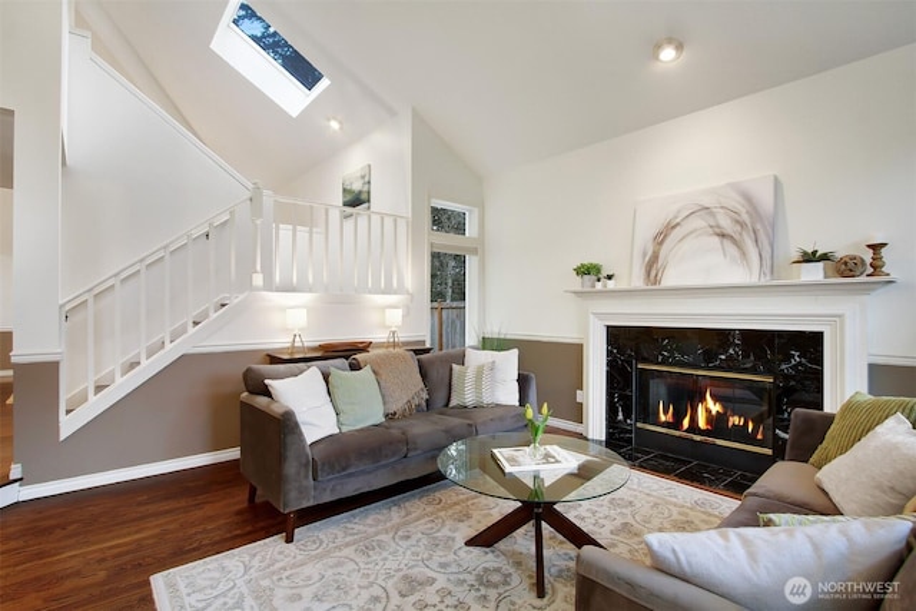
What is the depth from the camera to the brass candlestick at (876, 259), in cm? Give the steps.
Edge pixels: (877, 242), (878, 277)
True span across the line of sight: about 22.4 cm
Span in pixels = sqrt((878 - 877)^2 + (277 - 242)^2) = 35 px
Focal length: about 440 px
Distance = focal length * true span / span in pixels = 440 * 22.4 / 35 = 281.6 cm
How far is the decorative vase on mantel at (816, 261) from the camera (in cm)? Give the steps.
Edge pixels: (791, 262), (834, 262)
True span across the line of sight: about 29.4 cm
Span in pixels = 834 - 791 = 43 px
Distance = focal length * true span / span in pixels = 440 * 29.4 / 43 = 300.8 cm
